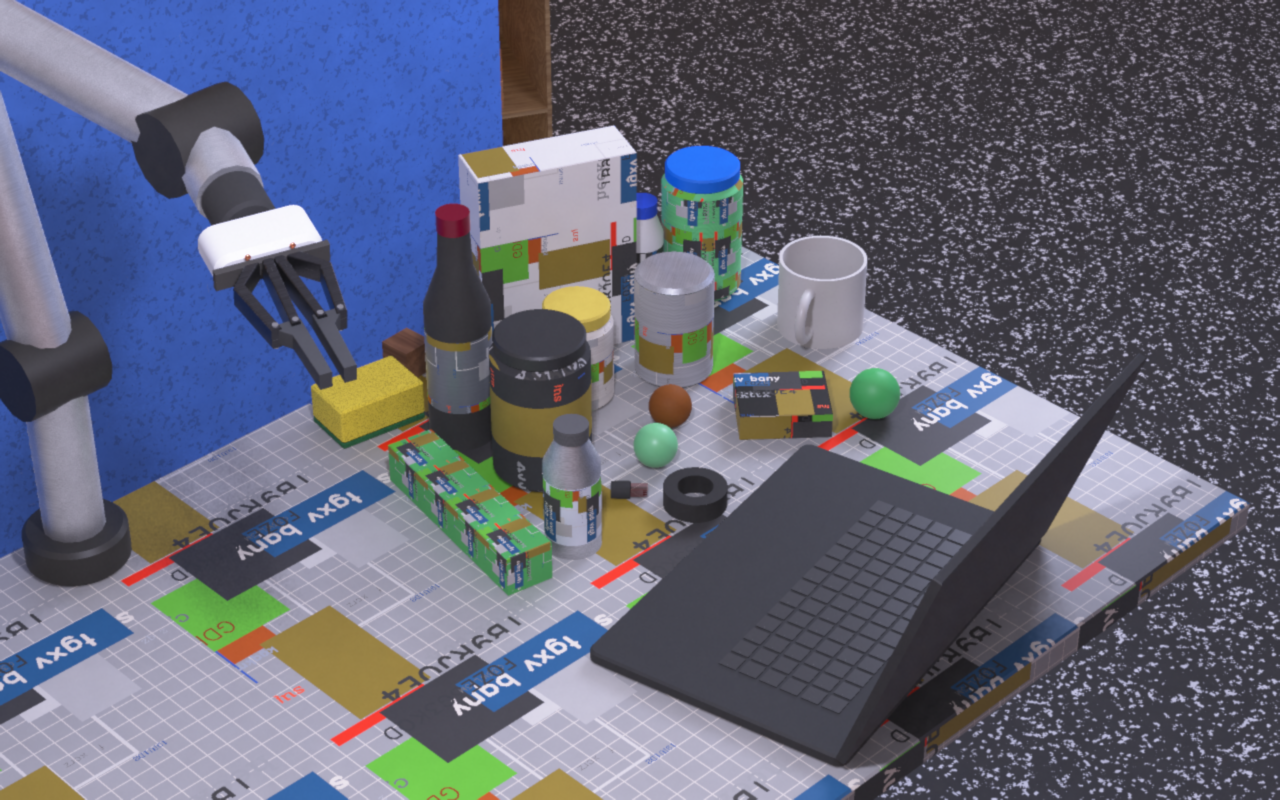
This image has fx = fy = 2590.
Find the real distance, not the image one, between the ball at column 655, row 445 and the box at column 554, row 221. [cm] Number only.
24
what depth is the box at column 554, row 221 at
[cm] Number only.
239
Pixel column 737, row 255 is it farther from camera than the bottle at column 572, row 490? Write 1 for yes and 0 for no.
1
Which is closer to where the photo was taken from, pixel column 1214, row 483 or the ball at column 655, row 445?
ball at column 655, row 445
